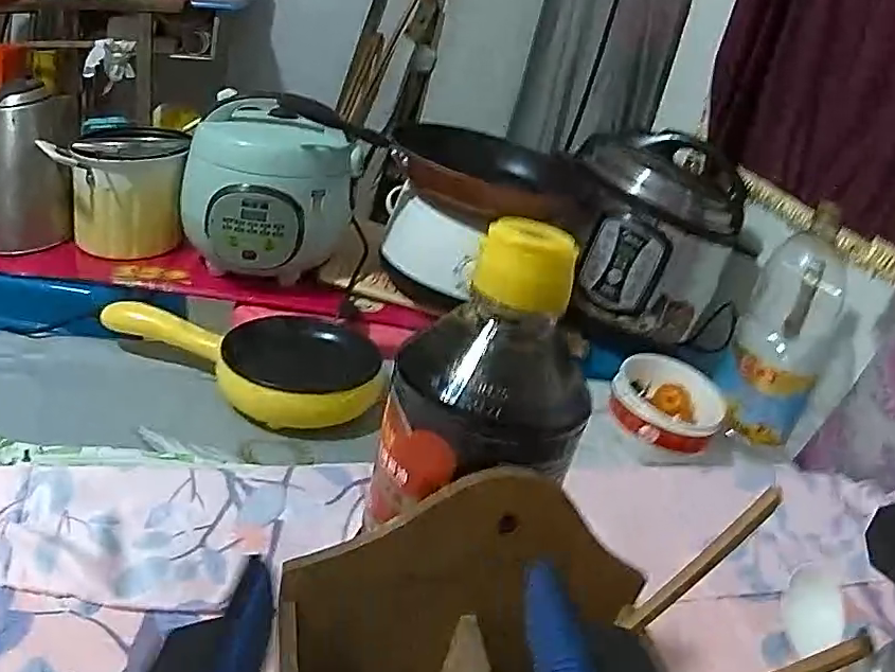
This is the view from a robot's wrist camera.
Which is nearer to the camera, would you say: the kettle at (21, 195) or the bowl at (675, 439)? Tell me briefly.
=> Going with the bowl.
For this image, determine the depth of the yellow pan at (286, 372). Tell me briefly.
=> That's 56.0 cm.
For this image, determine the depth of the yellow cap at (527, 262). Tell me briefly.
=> It's 20.8 cm away.
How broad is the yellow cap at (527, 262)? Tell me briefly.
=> Close to 3.3 cm.
